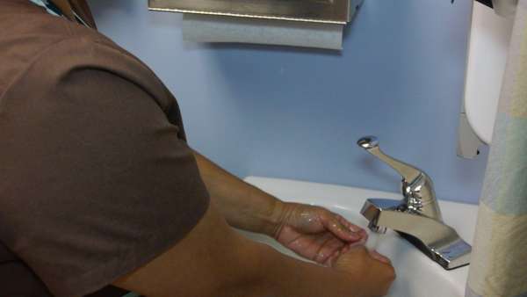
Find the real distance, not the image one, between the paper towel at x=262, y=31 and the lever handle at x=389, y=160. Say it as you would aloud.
twenty-four centimetres
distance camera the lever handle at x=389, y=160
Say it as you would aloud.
one hundred nineteen centimetres
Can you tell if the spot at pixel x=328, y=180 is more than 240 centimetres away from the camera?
no
